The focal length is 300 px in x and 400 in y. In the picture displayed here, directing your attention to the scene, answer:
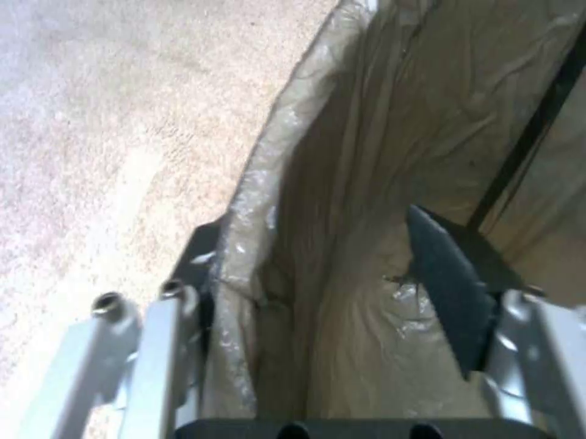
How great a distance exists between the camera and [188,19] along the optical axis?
1.378 ft

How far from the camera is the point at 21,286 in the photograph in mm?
311

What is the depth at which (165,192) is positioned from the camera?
339mm

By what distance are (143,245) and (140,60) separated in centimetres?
20.5

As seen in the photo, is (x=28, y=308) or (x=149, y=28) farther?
(x=149, y=28)

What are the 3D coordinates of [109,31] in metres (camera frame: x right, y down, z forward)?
(-0.259, -0.203, 0.419)

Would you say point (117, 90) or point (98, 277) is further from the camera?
point (117, 90)

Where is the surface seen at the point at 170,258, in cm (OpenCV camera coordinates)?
(-12.9, 2.8, 31.5)

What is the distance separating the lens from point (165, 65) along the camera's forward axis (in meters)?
0.40

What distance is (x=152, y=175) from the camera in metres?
0.35

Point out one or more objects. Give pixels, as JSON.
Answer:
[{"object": "trash can", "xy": [378, 140]}]

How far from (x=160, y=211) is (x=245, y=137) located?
0.12 metres

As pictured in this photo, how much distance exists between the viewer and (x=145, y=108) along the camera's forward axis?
1.233ft

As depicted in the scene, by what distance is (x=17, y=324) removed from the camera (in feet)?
0.98

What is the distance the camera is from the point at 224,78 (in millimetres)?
387

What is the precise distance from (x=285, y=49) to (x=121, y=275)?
0.29 meters

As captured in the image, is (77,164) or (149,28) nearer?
(77,164)

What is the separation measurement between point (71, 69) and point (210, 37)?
190mm
